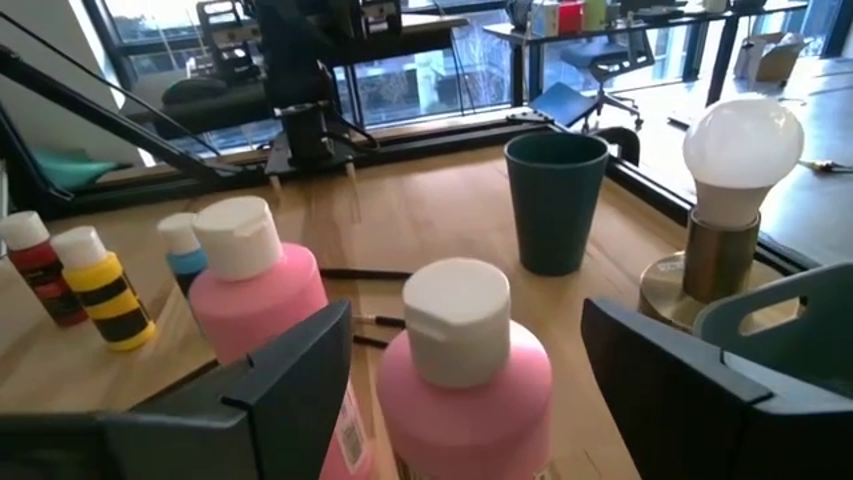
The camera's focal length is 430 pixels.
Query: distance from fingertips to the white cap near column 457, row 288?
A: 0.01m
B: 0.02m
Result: A
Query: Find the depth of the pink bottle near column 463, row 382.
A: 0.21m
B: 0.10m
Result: B
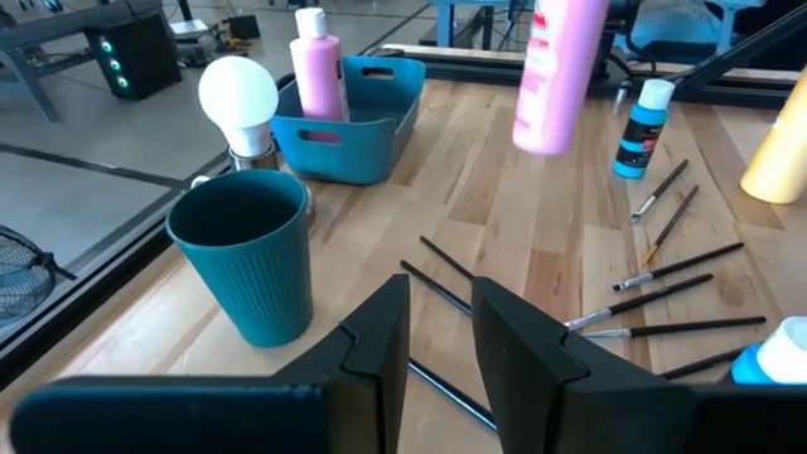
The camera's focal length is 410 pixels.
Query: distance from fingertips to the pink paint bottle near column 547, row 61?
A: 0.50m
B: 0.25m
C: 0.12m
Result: B
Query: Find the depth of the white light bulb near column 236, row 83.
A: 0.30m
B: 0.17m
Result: A
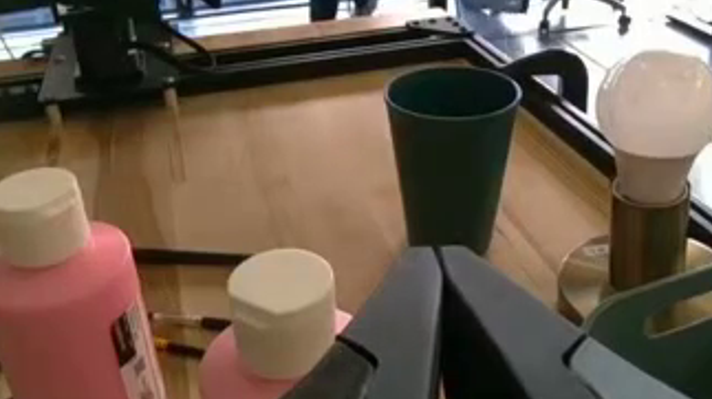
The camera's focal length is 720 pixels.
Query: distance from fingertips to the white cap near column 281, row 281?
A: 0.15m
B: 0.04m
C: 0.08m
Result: C
